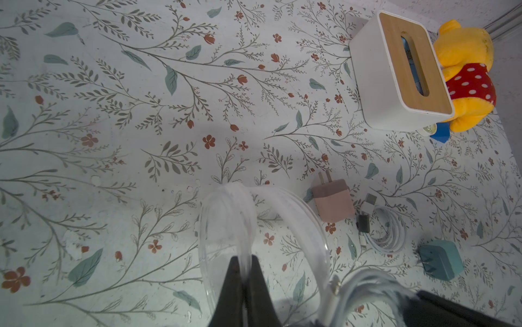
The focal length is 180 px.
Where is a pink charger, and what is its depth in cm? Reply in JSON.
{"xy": [333, 202], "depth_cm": 24.1}
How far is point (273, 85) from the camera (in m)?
0.27
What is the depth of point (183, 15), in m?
0.26
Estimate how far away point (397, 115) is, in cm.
27.6
